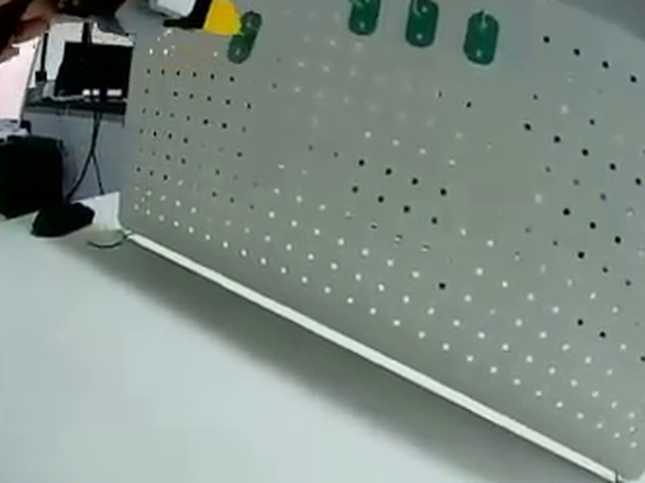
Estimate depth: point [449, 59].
Roughly 30.8 cm from the viewpoint.
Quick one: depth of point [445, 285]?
Around 35.7 cm.
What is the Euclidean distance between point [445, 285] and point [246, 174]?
Looks like 22.3 cm.
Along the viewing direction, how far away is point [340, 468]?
It's about 26.1 cm away.
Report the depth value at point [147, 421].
It's about 25.1 cm away.
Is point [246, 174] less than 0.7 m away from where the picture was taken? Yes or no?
yes
